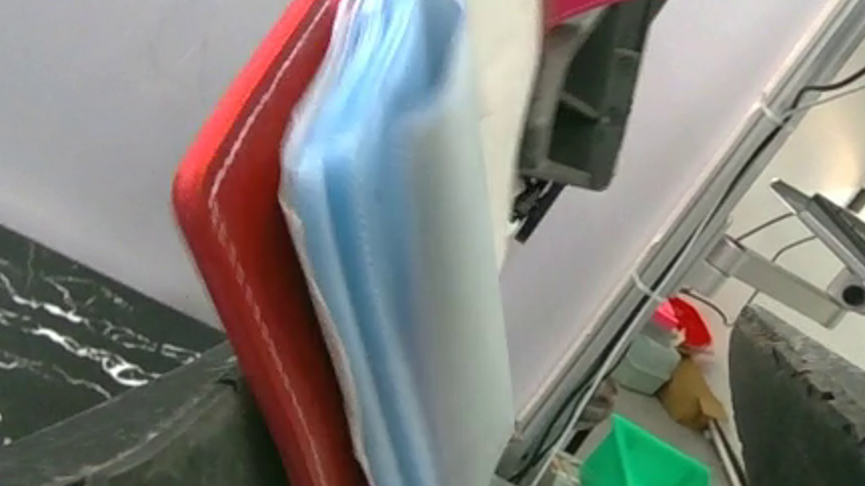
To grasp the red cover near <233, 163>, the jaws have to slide left.
